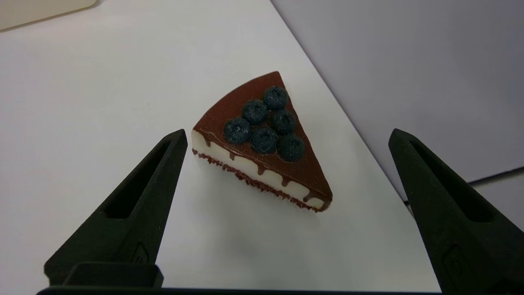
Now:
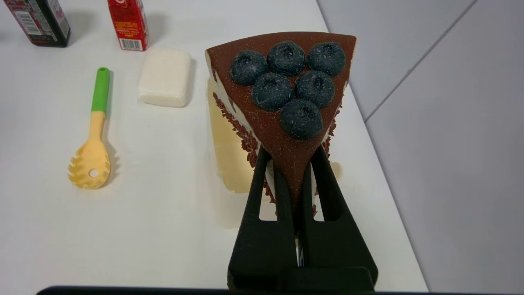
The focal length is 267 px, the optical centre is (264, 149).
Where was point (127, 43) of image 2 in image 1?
out of view
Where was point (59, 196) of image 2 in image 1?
out of view
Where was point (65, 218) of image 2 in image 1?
out of view
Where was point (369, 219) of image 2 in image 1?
out of view
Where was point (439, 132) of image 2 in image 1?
out of view
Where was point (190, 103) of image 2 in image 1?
out of view
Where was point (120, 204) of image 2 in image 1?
out of view
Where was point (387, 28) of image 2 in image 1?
out of view
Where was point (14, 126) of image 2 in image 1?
out of view
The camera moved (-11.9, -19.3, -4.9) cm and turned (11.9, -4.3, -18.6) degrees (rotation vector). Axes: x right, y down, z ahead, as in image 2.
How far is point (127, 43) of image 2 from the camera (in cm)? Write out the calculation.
Same point in image 1: out of view, so can't triangulate
Estimated depth ~ 37.8 cm
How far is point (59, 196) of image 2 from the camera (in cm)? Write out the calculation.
Same point in image 1: out of view, so can't triangulate
Estimated depth ~ 27.2 cm
